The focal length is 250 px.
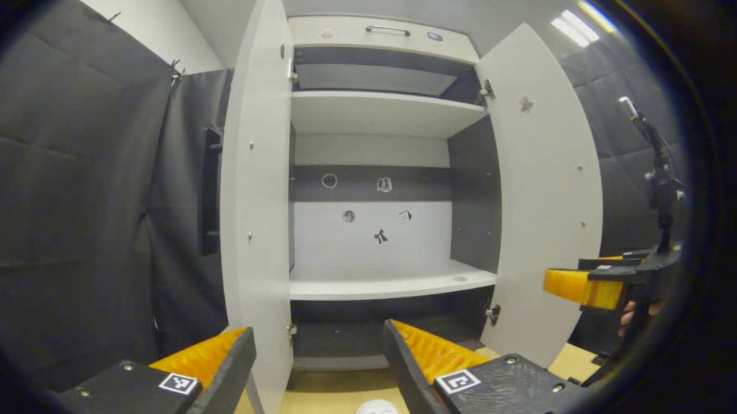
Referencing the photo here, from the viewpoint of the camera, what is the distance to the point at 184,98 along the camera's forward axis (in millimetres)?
750

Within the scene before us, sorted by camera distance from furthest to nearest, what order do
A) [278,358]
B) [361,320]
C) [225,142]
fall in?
[361,320] > [278,358] > [225,142]

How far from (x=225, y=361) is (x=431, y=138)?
815 mm

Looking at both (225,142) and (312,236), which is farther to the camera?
(312,236)

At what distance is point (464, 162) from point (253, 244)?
63.9 centimetres

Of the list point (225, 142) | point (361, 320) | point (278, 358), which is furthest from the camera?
point (361, 320)

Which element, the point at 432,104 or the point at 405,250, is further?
the point at 405,250

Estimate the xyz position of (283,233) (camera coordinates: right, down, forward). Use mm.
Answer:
(-137, 50, 380)

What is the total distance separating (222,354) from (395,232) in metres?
0.646

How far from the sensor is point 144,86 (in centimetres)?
54.9

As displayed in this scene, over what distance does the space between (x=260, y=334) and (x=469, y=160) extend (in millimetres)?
672

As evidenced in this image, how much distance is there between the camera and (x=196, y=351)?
3.38 inches

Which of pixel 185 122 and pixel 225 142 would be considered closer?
pixel 225 142

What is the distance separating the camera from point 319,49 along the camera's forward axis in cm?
48.6

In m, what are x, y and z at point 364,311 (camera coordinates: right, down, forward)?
(0.000, 0.355, 0.682)

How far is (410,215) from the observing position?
735mm

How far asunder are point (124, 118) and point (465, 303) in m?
1.342

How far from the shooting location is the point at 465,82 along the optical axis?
60.8cm

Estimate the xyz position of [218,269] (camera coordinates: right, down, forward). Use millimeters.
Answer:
(-534, 263, 748)

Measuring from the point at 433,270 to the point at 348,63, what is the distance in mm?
656

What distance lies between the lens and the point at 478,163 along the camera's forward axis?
61.3 cm

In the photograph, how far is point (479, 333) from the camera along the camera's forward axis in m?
0.515

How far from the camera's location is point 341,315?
667 mm
